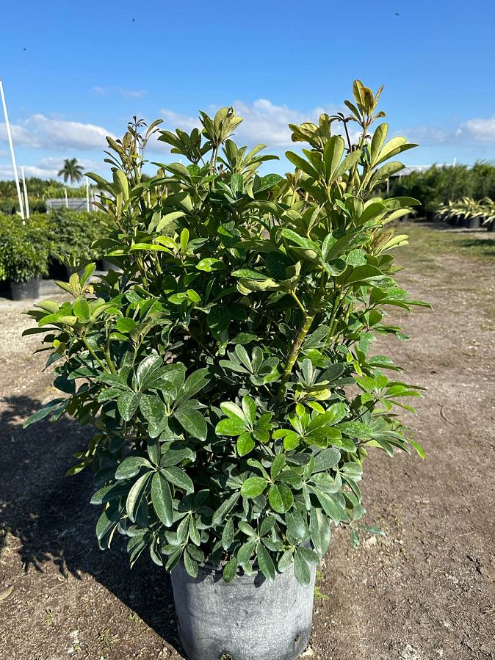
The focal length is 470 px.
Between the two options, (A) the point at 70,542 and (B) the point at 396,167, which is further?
(A) the point at 70,542

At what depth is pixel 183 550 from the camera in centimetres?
147

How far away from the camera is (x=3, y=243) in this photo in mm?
7558

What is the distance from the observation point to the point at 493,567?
7.48 ft

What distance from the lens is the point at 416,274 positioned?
9.80m

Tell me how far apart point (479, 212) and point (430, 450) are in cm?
1721

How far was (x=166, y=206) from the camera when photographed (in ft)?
4.80

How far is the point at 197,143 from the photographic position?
1524mm

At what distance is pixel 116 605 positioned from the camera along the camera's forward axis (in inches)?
81.8

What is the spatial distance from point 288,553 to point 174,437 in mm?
554

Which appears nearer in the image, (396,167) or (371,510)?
(396,167)

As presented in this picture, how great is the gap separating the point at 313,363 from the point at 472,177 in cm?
2306

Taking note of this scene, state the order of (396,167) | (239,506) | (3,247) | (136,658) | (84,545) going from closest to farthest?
(396,167) < (239,506) < (136,658) < (84,545) < (3,247)

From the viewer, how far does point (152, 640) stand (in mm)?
1917

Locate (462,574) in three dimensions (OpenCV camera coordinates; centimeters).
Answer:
(103, 117, 224)

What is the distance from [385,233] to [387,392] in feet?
1.74

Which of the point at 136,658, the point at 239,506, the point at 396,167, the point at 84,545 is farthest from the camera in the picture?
the point at 84,545

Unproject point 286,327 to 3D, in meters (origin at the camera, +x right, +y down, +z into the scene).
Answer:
(0.12, -0.01, 1.37)

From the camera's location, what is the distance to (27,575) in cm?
227

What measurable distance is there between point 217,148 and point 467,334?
5.16 meters

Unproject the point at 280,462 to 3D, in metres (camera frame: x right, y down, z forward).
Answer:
(0.09, 0.35, 1.24)

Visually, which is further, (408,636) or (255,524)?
(408,636)

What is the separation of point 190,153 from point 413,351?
429cm
